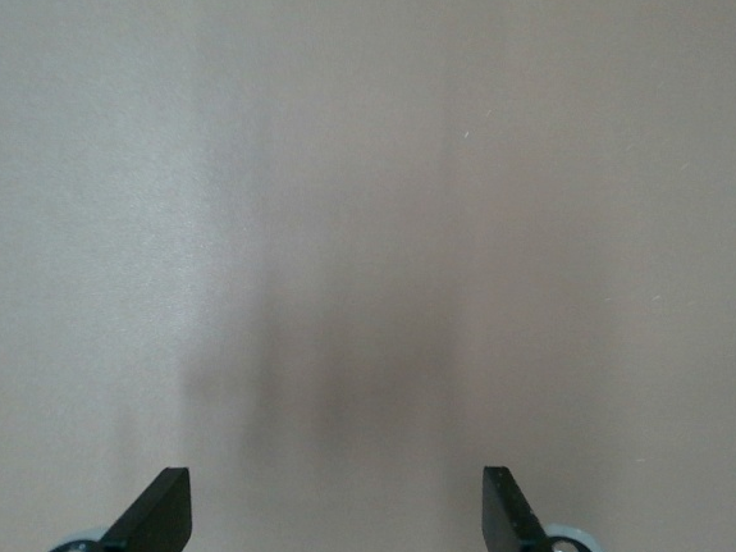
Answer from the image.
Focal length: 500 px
Q1. Give the depth of the spot at pixel column 129, row 252 relative to the camera. Answer in cm.
A1. It's roughly 23.9cm from the lens.

Q2. If you stretched a string from the spot at pixel column 62, row 149 straight to the spot at pixel column 231, row 179, how long would it be in cm?
A2. That's roughly 7.8cm.

Q3. How far off is the spot at pixel column 231, row 179 from whoever took this picture in cm?
A3. The camera is 25.0cm from the spot at pixel column 231, row 179.

Q4. Need the closer of the spot at pixel column 727, row 14 and the spot at pixel column 3, row 372 to the camera.
A4. The spot at pixel column 3, row 372, it seems.

Q5. Which is nearer to the camera, would you say: the spot at pixel column 62, row 149 or the spot at pixel column 141, row 532?
A5. The spot at pixel column 141, row 532 is the nearer one.

Q6. Check whether the distance from the camera to the spot at pixel column 315, row 521 exceeds 12cm. Answer yes or no.
A6. Yes

Q7. Report the point-to-point distance between the spot at pixel column 727, row 14 and the spot at pixel column 315, row 521. Answer in cm.
A7. Around 39.8cm, point to point.

Q8. The spot at pixel column 129, row 252 to the spot at pixel column 141, row 532, how far in cm?
A8. They're about 15.4cm apart.

